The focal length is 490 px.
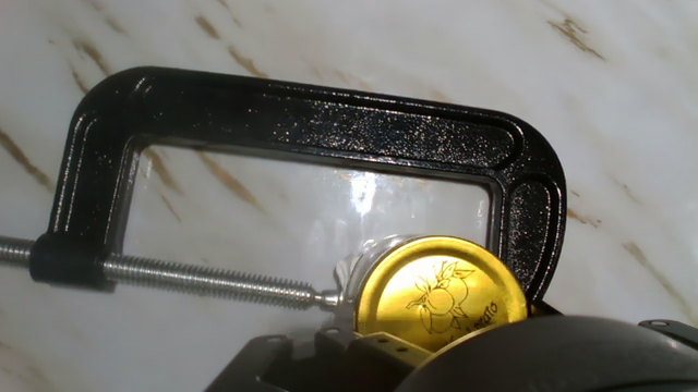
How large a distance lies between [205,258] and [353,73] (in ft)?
0.48

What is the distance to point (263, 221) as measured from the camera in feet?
0.99

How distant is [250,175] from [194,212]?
0.04m

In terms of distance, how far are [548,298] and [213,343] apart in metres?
0.20

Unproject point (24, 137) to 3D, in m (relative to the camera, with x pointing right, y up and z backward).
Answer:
(-0.202, 0.037, -0.302)

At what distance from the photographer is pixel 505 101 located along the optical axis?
31.7 cm

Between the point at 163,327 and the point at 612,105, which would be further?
the point at 612,105

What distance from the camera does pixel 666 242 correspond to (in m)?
0.31

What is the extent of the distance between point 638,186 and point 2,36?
41.3 centimetres

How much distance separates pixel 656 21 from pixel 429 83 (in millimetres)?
159

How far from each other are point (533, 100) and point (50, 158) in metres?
0.30

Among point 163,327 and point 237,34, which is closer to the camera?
point 163,327

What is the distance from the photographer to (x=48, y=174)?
0.30 metres

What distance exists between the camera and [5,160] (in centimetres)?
30.0

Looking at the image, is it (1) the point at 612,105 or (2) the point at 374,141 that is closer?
(2) the point at 374,141

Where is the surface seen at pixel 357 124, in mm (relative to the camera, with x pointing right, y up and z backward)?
(1, 44, -299)

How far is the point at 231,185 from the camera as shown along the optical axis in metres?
0.30

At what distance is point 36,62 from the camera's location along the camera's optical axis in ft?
1.01

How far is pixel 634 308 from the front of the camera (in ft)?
1.00

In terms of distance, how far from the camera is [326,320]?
296mm

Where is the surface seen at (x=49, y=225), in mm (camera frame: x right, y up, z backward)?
(-175, -16, -284)
